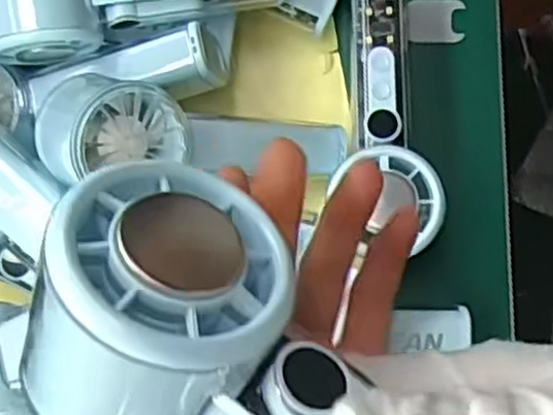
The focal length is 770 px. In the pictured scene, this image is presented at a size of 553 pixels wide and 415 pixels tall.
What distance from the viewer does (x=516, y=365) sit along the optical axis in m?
0.180

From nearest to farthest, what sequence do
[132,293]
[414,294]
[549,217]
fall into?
[132,293], [414,294], [549,217]

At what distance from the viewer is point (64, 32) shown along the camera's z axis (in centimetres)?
37.5

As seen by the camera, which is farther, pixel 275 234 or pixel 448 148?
pixel 448 148

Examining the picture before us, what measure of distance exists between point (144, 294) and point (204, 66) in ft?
0.774

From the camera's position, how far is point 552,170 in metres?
1.095

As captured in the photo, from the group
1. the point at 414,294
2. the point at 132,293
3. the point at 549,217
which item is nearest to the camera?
the point at 132,293

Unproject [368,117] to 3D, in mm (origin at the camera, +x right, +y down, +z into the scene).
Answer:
(48, -47, 401)

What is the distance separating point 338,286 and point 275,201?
0.155 ft

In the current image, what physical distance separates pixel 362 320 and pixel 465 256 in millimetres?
203

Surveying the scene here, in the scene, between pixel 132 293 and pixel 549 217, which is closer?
pixel 132 293

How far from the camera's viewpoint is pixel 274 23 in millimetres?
453

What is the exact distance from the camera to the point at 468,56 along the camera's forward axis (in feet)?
1.451

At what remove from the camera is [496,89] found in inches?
17.41

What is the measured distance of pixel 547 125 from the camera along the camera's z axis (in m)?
1.128

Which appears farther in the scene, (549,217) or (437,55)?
(549,217)

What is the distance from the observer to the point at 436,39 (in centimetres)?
44.2

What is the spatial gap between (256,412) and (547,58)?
1.060 meters

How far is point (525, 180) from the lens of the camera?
1.105 metres

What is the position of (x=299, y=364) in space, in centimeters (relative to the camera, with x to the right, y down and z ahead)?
(0.5, 3.6, 17.5)

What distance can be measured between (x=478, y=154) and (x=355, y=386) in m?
0.285

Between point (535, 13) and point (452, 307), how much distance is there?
0.813m

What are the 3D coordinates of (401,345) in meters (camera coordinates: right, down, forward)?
(0.066, 0.072, 0.405)
